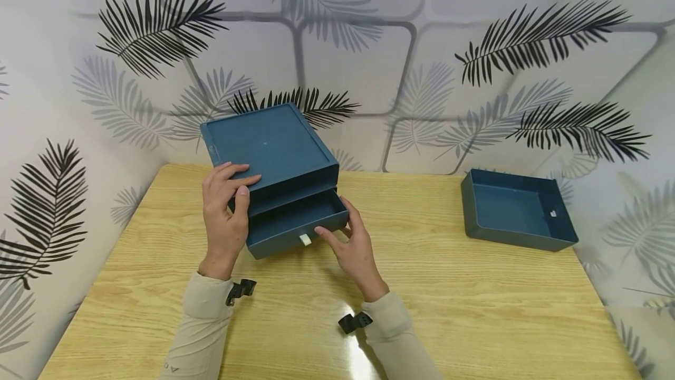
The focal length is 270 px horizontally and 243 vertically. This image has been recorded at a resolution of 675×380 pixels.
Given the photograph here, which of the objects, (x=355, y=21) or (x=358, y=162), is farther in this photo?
(x=358, y=162)

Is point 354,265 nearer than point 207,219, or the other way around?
point 207,219

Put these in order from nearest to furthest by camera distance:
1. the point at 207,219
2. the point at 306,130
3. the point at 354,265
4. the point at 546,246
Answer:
the point at 207,219 → the point at 354,265 → the point at 306,130 → the point at 546,246

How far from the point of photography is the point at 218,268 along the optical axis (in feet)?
1.294

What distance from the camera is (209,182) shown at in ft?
1.346

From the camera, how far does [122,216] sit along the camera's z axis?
0.607 m

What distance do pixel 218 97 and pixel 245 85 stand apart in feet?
0.228

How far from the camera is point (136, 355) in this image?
0.461 metres

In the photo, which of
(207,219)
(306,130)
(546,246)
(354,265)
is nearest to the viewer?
(207,219)

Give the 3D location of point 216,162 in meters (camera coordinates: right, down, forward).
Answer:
(-0.196, -0.051, 0.446)

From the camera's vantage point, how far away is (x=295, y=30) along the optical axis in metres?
0.439

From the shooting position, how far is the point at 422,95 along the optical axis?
0.539 m

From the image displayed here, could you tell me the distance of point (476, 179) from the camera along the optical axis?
0.725 m

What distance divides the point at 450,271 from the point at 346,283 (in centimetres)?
21.8

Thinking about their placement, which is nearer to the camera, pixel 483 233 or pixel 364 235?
pixel 364 235

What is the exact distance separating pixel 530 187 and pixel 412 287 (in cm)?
44.2

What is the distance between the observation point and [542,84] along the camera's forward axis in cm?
49.8

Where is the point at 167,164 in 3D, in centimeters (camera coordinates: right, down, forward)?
(-44.6, -7.6, 72.1)

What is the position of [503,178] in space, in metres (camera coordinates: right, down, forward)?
(0.442, -0.035, 0.718)

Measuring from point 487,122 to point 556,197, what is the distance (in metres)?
0.265

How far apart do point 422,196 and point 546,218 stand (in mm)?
288

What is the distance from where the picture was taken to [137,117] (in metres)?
0.590

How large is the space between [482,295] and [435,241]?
144 millimetres
